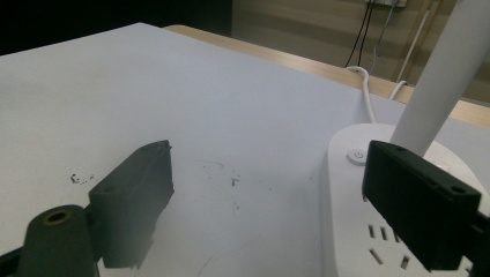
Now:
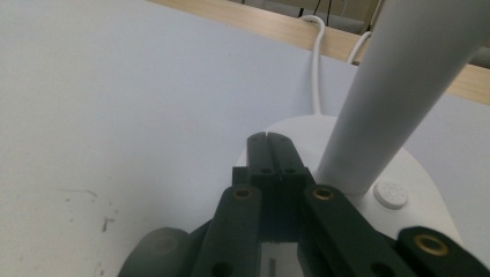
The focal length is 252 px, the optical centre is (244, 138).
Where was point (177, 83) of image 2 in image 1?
[263, 104]
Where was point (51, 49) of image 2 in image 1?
[167, 77]
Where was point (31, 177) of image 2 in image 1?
[176, 152]
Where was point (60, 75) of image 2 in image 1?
[178, 94]
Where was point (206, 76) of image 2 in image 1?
[284, 101]
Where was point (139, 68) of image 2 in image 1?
[233, 93]
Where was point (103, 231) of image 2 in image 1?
[232, 186]
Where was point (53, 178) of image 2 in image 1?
[191, 153]
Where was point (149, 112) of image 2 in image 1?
[247, 120]
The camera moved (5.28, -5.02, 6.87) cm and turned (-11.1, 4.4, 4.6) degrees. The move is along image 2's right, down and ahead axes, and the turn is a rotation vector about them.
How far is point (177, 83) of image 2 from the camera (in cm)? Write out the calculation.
Same point in image 1: (263, 104)
Lens distortion: small
Corrected for the turn = (263, 104) rotated by (11.1, -4.4, -4.6) degrees = (239, 52)
Parallax in x = 239 - 177 = 62 px
Pixels from centre = 239 - 244 = -5 px
Depth = (focal length · move right - pixels from centre · move ahead) / parallax = (252 · 5.28 - (-5) · 6.87) / 62 = (1330.56 - (-34.35)) / 62 = 1364.91 / 62 = 22.0 cm
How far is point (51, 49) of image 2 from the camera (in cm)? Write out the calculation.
Same point in image 1: (167, 77)
Lens distortion: small
Corrected for the turn = (167, 77) rotated by (11.1, -4.4, -4.6) degrees = (132, 27)
Parallax in x = 132 - 51 = 81 px
Pixels from centre = 132 - 244 = -112 px
Depth = (focal length · move right - pixels from centre · move ahead) / parallax = (252 · 5.28 - (-112) · 6.87) / 81 = (1330.56 - (-769.44)) / 81 = 2100 / 81 = 25.9 cm
